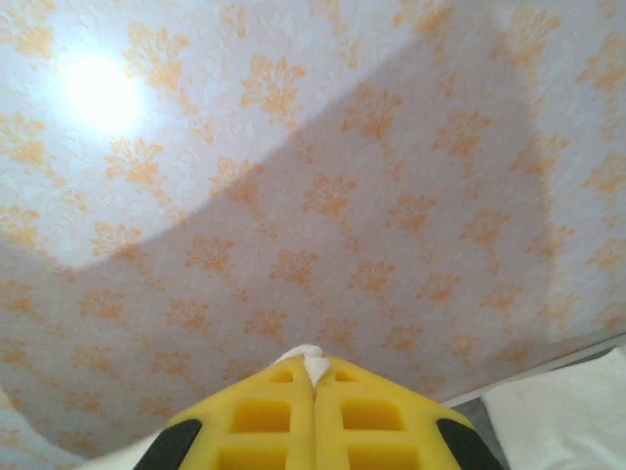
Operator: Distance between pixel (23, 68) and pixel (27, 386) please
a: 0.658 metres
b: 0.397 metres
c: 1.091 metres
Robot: b
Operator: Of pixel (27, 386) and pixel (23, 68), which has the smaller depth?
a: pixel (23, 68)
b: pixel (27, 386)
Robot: a
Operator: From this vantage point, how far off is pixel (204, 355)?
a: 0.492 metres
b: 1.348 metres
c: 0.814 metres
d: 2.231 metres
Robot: a
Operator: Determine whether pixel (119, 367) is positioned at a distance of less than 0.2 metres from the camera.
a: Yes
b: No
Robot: b
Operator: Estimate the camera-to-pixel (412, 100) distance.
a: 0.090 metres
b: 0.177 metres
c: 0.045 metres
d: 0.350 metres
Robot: d
